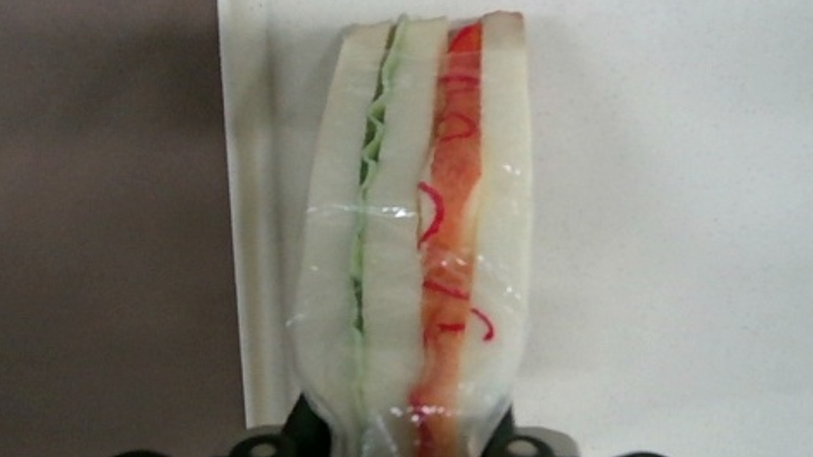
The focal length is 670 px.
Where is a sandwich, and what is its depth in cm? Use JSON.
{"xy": [419, 261], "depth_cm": 14.1}
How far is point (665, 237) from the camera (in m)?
0.213
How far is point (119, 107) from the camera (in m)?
0.195
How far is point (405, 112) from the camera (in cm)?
15.8
